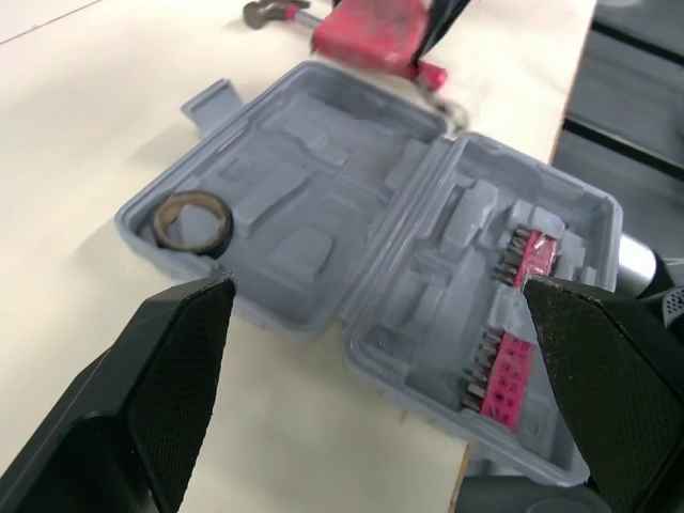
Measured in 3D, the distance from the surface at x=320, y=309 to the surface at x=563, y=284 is 13.5 cm.
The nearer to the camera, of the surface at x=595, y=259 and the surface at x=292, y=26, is the surface at x=595, y=259.
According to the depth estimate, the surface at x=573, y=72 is 42.1 cm from the camera.
